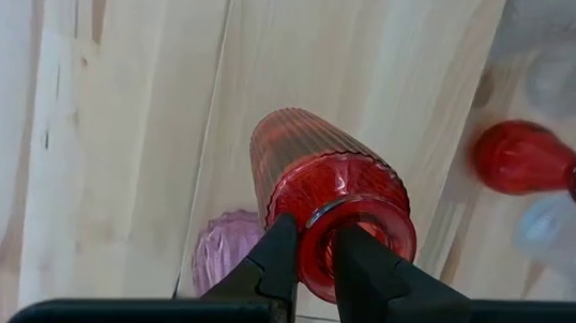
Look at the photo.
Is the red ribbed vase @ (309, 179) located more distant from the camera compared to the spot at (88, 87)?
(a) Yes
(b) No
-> (b)
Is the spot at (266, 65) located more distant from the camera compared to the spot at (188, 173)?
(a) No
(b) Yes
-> (a)
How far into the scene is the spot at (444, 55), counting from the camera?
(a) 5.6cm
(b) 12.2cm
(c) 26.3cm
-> (c)
